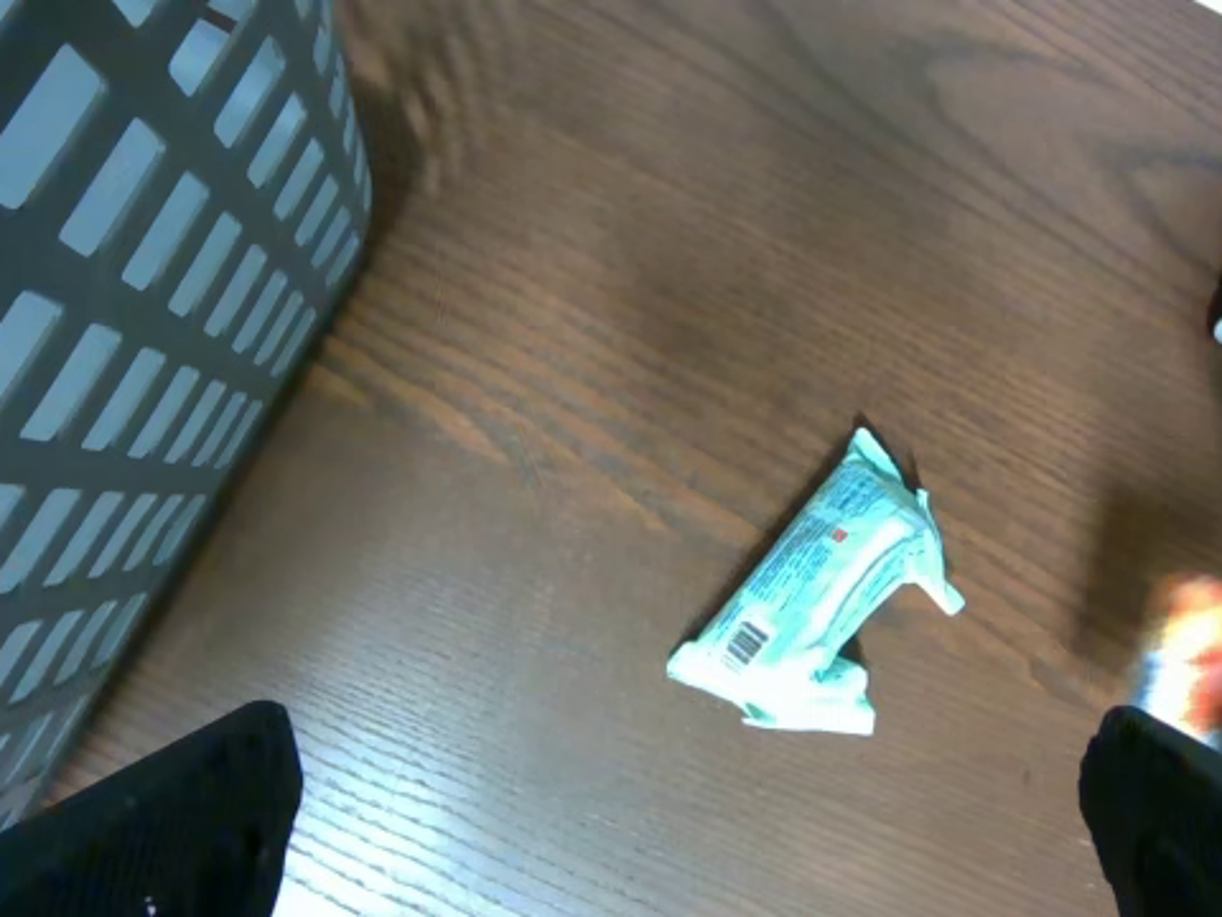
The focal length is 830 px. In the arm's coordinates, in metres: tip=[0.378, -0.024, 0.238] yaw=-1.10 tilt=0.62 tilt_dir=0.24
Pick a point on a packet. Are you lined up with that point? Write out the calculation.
Packet: at (859, 546)
Where the gripper would land if it went straight down: (580, 627)
Gap right in the picture ≈ 0.102 m
Gap up in the picture ≈ 0.033 m
Picture right, in the arm's axes = (cos(yaw), sin(yaw)) = (cos(-1.10), sin(-1.10)) = (0.454, -0.891)
Picture up, in the arm's axes = (-sin(yaw), cos(yaw)) = (0.891, 0.454)
Move = gap right × picture right + gap up × picture up = 0.102 × (0.454, -0.891) + 0.033 × (0.891, 0.454) = (0.076, -0.076) m
Target = tip + move = (0.378, -0.024) + (0.076, -0.076) = (0.454, -0.100) m
Length of the move = √(0.076² + (-0.076)²) = 0.107 m
Lined up (within 0.02 m)? 0.107 ≥ 0.02, so no
